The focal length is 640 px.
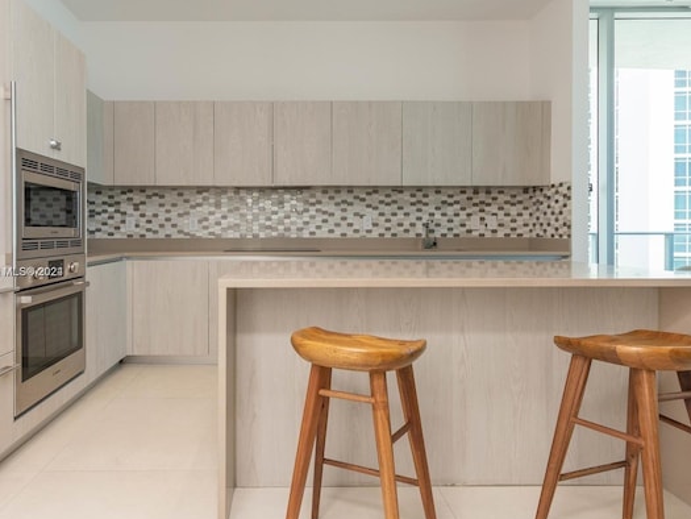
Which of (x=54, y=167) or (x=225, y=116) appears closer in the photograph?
(x=54, y=167)

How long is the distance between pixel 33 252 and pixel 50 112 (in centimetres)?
69

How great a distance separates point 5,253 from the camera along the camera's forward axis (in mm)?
2491

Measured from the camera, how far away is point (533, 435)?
7.73ft

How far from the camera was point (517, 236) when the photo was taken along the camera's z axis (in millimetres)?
5113

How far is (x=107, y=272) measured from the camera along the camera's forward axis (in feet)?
13.0

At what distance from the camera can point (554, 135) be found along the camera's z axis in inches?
184

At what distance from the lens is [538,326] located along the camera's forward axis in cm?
234

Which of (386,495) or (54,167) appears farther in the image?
(54,167)

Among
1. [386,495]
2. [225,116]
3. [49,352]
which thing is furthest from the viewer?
[225,116]

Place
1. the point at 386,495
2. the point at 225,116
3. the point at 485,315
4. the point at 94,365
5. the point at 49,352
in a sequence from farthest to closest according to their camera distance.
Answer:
the point at 225,116, the point at 94,365, the point at 49,352, the point at 485,315, the point at 386,495

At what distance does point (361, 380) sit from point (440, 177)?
272 cm

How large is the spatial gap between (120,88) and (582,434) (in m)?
4.10

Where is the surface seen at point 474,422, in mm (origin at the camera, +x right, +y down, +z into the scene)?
(471, 596, 2345)

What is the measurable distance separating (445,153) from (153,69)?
2322 millimetres

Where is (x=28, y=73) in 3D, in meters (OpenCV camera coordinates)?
(-1.37, -0.80, 2.71)

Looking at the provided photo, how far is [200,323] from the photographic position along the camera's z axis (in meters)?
4.45

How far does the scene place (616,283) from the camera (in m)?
1.90

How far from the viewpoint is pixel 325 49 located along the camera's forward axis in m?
4.97

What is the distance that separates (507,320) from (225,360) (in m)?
1.04

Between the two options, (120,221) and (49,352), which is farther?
(120,221)

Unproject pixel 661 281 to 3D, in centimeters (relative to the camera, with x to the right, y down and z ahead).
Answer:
(94, 7, 195)

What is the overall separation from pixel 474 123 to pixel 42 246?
3.12 meters
